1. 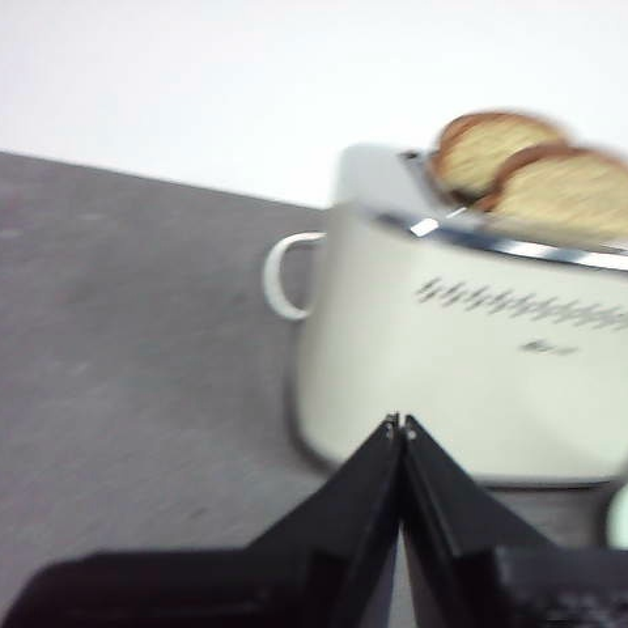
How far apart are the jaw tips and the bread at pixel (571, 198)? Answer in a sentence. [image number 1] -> Distance from the claw tips to the bread at pixel (571, 198) is estimated at 24.1 cm.
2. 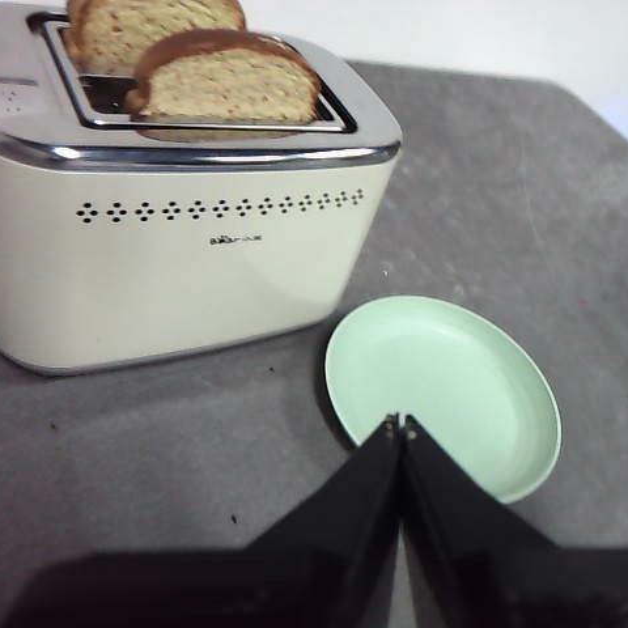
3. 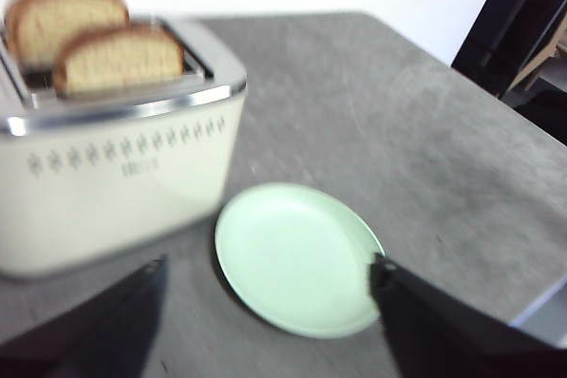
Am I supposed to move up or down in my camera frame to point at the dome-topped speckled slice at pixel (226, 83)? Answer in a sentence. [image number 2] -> For the fingers to point right at the dome-topped speckled slice at pixel (226, 83), the wrist-cam view says move up.
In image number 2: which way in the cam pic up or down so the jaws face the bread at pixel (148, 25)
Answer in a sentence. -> Going by the hand-eye camera, the hand must shift toward the bread at pixel (148, 25) up.
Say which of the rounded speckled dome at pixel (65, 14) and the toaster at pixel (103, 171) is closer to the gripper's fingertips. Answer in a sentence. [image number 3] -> Between the rounded speckled dome at pixel (65, 14) and the toaster at pixel (103, 171), my fingertips are closest to the toaster.
